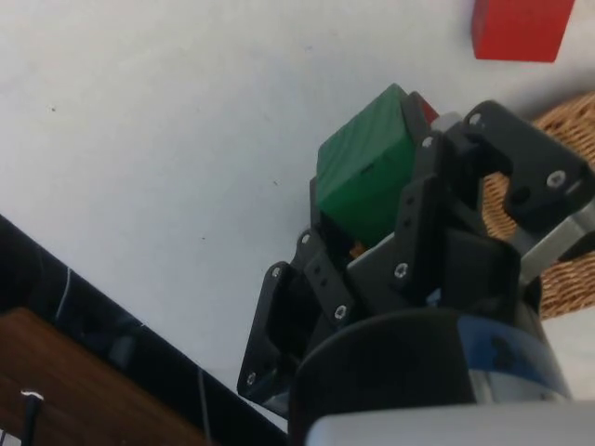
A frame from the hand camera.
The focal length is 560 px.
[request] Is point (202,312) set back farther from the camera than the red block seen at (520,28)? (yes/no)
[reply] Yes.
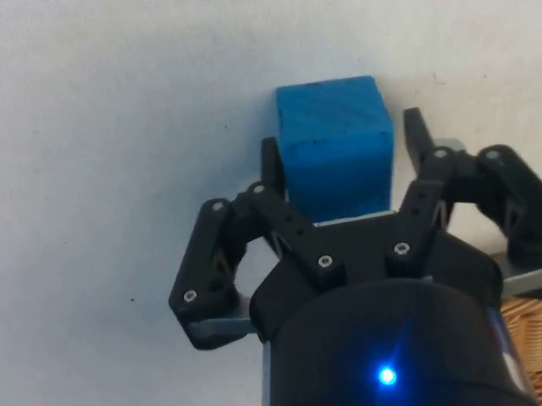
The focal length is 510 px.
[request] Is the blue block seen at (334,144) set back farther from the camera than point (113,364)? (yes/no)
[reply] No.
